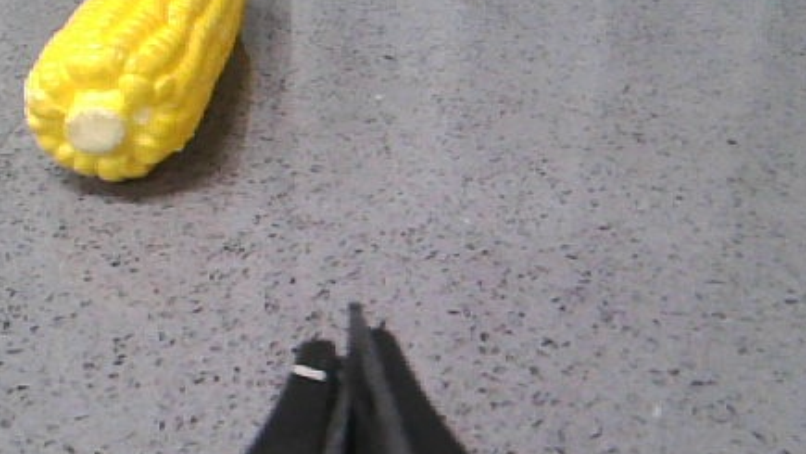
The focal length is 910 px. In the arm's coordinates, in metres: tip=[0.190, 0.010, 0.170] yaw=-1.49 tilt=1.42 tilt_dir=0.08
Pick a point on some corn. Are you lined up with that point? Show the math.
Corn: pixel (139, 49)
Spot straight below the gripper: below the image
Error right in the image ≈ -0.058 m
Error up in the image ≈ 0.150 m
Image right, in the arm's axes = (cos(yaw), sin(yaw)) = (cos(-1.49), sin(-1.49)) = (0.081, -0.997)
Image up, in the arm's axes = (-sin(yaw), cos(yaw)) = (0.997, 0.081)
Move = error right × image right + error up × image up = -0.058 × (0.081, -0.997) + 0.150 × (0.997, 0.081) = (0.145, 0.070) m
New position = tip + move = (0.190, 0.010) + (0.145, 0.070) = (0.335, 0.080) m
Distance to move = √(0.145² + 0.070²) = 0.161 m
Lined up (within 0.02 m)? 0.161 ≥ 0.02, so no
